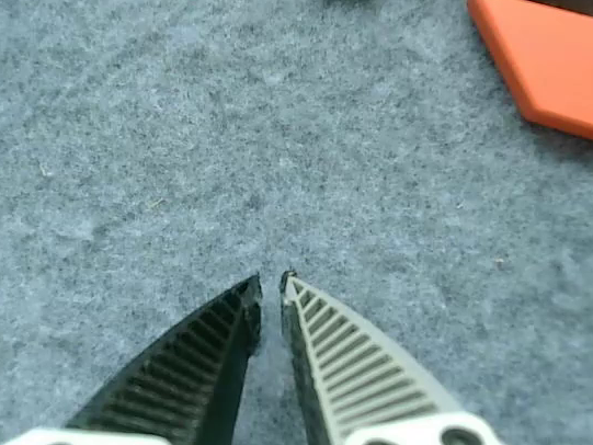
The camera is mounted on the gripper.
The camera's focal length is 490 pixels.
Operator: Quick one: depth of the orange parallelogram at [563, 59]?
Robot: 115 mm
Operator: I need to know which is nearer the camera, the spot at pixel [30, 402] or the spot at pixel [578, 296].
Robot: The spot at pixel [578, 296]
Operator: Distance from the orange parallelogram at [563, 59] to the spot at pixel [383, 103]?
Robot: 42 mm
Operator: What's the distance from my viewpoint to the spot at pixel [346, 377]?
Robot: 90 mm
